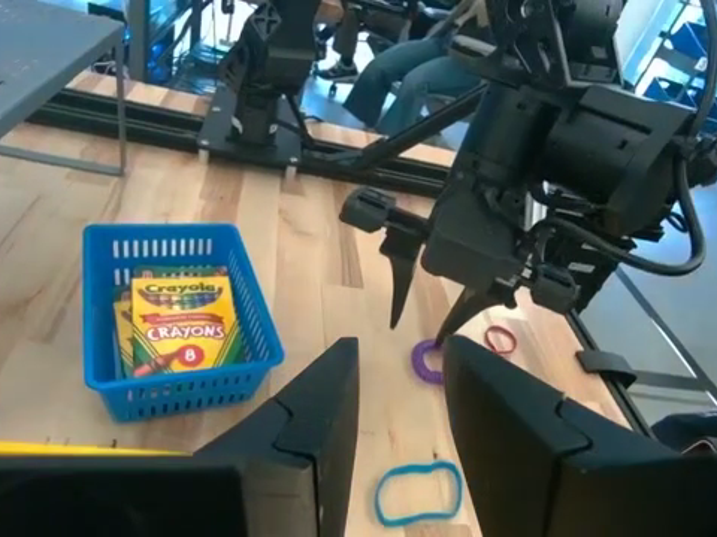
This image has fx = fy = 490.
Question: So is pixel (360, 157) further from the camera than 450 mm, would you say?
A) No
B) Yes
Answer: B) Yes

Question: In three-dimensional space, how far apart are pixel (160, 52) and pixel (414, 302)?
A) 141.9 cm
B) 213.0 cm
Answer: B) 213.0 cm

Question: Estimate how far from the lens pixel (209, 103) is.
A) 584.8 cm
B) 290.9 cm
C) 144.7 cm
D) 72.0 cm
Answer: D) 72.0 cm

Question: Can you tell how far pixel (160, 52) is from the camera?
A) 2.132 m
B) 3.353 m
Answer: A) 2.132 m

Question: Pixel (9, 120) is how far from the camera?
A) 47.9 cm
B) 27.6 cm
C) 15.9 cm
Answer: B) 27.6 cm

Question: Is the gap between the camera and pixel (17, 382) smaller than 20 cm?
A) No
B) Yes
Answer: A) No

